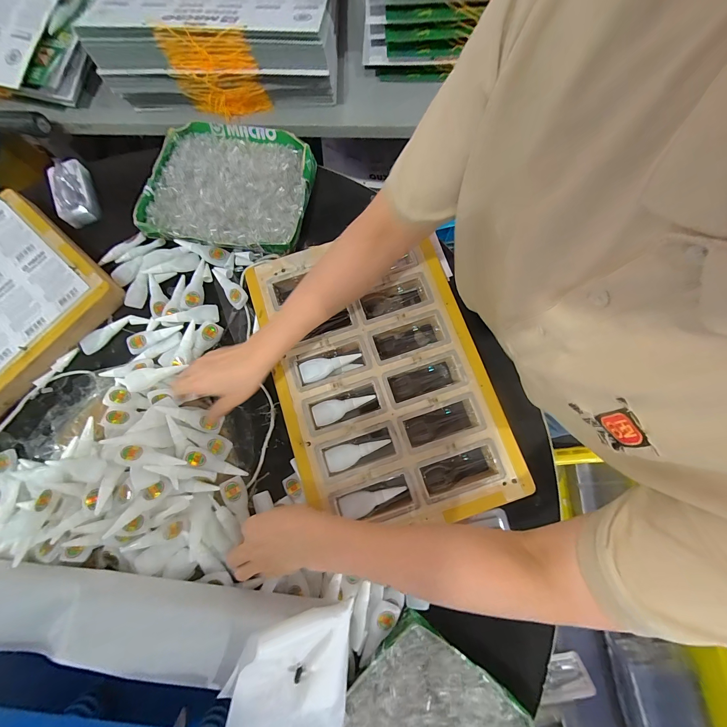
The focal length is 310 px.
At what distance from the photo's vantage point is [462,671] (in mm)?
352

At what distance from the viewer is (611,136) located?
0.156 m

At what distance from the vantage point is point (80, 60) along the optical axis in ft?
1.586

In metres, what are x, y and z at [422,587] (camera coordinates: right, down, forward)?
(0.050, 0.192, 0.262)

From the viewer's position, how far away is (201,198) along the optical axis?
0.488 metres

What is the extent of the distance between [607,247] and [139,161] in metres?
0.718

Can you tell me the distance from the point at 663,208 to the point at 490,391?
0.285m

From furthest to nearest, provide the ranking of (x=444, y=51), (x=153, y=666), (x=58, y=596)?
(x=444, y=51), (x=58, y=596), (x=153, y=666)

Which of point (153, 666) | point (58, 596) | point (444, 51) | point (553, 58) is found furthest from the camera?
point (444, 51)

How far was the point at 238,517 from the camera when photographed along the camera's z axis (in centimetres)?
39.3

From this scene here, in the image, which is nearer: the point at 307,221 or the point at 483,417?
the point at 483,417

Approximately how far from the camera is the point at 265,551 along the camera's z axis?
1.016 ft

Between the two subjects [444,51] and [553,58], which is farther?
[444,51]

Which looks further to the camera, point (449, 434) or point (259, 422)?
point (259, 422)

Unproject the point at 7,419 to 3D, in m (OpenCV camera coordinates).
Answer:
(-0.513, 0.081, 0.441)

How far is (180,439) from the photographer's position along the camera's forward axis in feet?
1.336

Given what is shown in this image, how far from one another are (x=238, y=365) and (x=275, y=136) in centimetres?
40.4

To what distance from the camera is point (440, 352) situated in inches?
16.29

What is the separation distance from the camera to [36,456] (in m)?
0.430

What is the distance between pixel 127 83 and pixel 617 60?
0.664 metres

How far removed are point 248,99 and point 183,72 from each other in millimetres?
95

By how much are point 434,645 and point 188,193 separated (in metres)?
0.715

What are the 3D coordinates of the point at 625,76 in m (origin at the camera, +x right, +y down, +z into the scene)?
(0.124, -0.135, 0.145)
